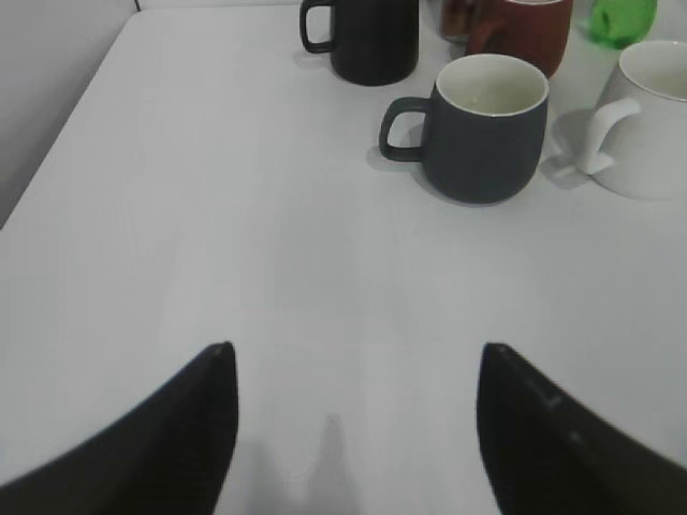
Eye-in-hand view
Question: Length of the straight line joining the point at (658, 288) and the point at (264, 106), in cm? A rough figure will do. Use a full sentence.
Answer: The actual distance between the point at (658, 288) and the point at (264, 106) is close to 35 cm.

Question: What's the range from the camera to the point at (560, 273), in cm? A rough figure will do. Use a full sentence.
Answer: The range from the camera to the point at (560, 273) is 36 cm.

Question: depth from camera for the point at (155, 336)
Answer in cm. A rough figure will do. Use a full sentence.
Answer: The camera sees the point at (155, 336) at a depth of 33 cm.

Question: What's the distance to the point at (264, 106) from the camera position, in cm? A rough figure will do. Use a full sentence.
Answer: The range from the camera to the point at (264, 106) is 50 cm.

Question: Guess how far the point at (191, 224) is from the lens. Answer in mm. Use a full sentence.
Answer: From the lens, the point at (191, 224) is about 398 mm away.

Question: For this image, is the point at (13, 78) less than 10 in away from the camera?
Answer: No.

